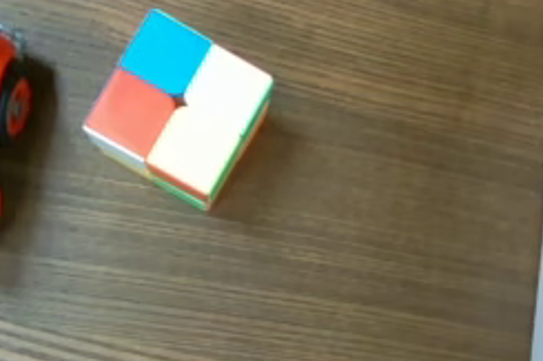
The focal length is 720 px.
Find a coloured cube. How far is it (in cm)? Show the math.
Pixel: (182, 105)
Opposite edges: (115, 72), (243, 147)
Size in the image = √((243 - 115)² + (147 - 72)²) = 148 px
True size ≈ 5.0 cm
Depth = focal length × true size / size in the image = 720 × 5.0 / 148 = 24.3 cm
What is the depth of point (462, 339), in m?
0.316
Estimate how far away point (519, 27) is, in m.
0.328
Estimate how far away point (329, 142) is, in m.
0.310
